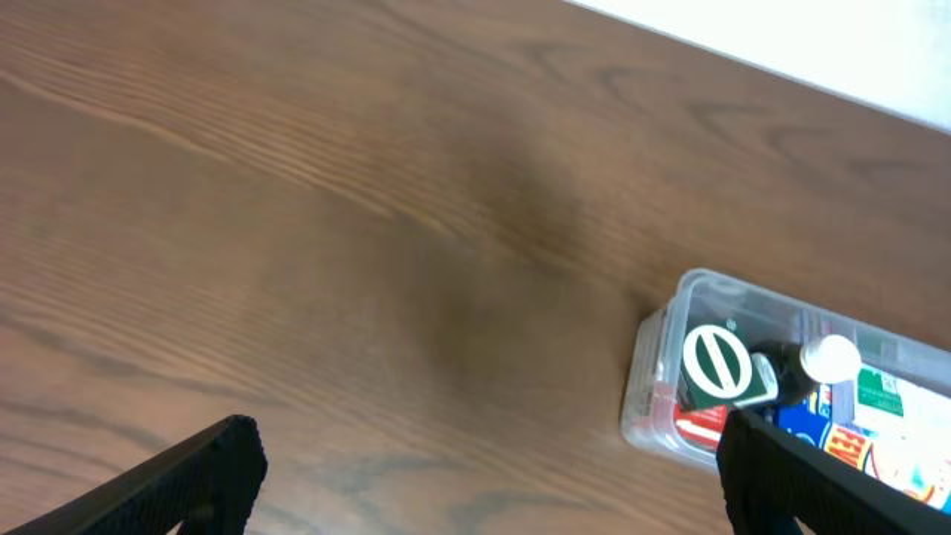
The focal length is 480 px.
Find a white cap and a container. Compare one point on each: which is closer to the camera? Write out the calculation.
White cap: pixel (829, 357), depth ~ 32.0 cm
Container: pixel (718, 299), depth ~ 36.2 cm
Depths: 32.0 < 36.2
Answer: white cap
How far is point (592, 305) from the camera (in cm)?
43.3
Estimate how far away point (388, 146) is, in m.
0.47
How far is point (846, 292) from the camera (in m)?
0.47
